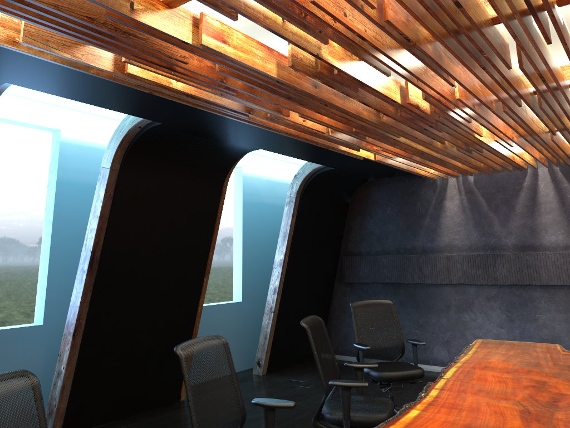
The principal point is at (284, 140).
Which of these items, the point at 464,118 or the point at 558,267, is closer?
the point at 464,118

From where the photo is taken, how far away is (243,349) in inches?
309

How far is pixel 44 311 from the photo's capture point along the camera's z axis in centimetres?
544

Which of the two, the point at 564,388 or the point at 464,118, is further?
the point at 464,118

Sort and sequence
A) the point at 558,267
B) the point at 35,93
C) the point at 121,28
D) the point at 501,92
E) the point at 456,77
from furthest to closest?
the point at 558,267, the point at 35,93, the point at 501,92, the point at 456,77, the point at 121,28

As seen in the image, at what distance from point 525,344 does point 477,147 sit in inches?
83.3

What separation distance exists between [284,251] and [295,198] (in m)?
0.84

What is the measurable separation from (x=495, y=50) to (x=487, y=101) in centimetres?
117

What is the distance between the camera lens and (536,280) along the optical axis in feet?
22.6

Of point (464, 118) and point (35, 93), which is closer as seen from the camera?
point (464, 118)

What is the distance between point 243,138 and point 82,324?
2534 millimetres

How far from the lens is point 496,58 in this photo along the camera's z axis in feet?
10.6

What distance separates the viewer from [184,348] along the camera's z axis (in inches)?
114

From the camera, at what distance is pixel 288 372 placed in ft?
24.9

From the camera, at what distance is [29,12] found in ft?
7.98

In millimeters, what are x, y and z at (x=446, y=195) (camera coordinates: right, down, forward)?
(2607, 880, 7869)

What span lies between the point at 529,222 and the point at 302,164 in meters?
4.25

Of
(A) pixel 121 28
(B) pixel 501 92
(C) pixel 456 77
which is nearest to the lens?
(A) pixel 121 28

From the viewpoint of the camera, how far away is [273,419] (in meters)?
3.14

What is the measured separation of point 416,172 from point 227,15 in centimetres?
531

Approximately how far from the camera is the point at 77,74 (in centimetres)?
354

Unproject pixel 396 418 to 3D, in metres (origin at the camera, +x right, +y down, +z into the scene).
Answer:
(0.63, 1.57, 2.76)

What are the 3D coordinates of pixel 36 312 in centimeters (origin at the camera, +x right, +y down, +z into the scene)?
(-282, 194, 553)
